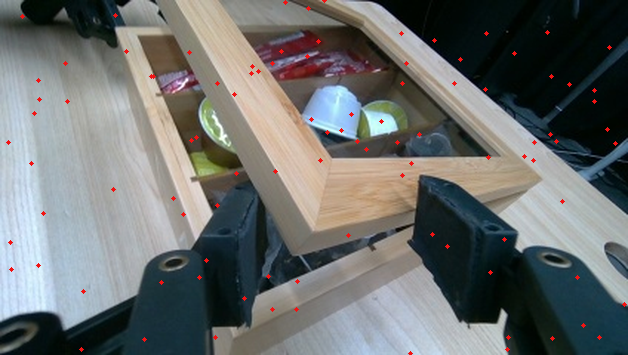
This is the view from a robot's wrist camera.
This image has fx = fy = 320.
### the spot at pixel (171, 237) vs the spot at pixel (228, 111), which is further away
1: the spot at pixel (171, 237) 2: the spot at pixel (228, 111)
1

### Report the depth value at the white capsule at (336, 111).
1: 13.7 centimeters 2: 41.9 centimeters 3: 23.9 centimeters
3

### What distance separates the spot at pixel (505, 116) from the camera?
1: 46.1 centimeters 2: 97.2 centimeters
1

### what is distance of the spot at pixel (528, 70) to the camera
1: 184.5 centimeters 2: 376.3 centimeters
1

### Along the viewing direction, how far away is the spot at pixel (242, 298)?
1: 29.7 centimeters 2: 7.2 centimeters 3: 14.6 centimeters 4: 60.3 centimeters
2

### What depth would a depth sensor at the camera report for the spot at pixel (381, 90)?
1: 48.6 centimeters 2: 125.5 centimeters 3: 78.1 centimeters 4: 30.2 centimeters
4

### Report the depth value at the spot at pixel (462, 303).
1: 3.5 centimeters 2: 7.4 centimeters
2

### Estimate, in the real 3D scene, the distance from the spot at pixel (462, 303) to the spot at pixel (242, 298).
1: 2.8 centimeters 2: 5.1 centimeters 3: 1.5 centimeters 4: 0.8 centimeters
2

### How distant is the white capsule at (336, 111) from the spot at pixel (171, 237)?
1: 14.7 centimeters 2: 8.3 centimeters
1

